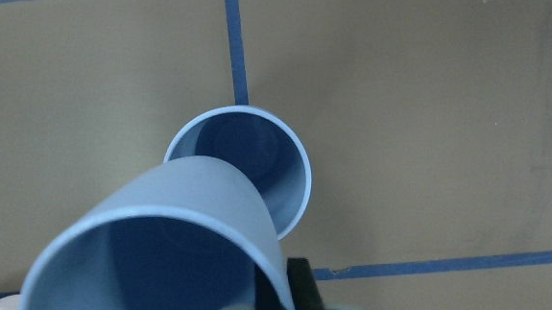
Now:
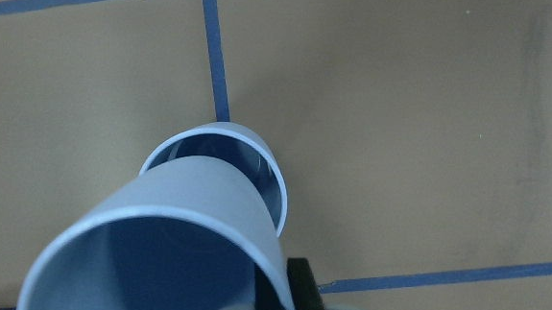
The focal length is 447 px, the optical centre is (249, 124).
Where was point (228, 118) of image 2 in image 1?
[247, 104]
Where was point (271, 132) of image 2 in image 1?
[289, 118]
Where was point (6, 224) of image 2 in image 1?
[25, 207]
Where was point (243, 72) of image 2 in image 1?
[262, 58]
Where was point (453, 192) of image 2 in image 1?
[468, 179]
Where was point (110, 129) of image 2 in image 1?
[130, 114]
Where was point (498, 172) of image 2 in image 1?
[513, 159]
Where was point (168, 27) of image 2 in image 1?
[189, 13]
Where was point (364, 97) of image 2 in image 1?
[381, 84]
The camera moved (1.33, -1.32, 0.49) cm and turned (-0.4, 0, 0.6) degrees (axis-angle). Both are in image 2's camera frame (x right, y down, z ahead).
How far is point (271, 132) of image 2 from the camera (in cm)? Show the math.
In image 1: (289, 118)
Lens distortion: small
With the camera's turn undone = (289, 118) rotated by (0.4, 0, -0.6) degrees = (289, 114)
Parallax in x = 289 - 271 = 18 px
Pixels from centre = 289 - 249 = 40 px
Depth = (focal length × move right - pixels from centre × move ahead) / parallax = (447 × 1.33 - 40 × 0.49) / 18 = (594.51 - 19.6) / 18 = 574.91 / 18 = 31.9 cm
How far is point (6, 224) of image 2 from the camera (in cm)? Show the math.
In image 1: (25, 207)
Lens distortion: small
With the camera's turn undone = (25, 207) rotated by (0.4, 0, -0.6) degrees = (26, 206)
Parallax in x = 26 - 6 = 20 px
Pixels from centre = 26 - 249 = -223 px
Depth = (focal length × move right - pixels from centre × move ahead) / parallax = (447 × 1.33 - (-223) × 0.49) / 20 = (594.51 - (-109.27)) / 20 = 703.78 / 20 = 35.2 cm
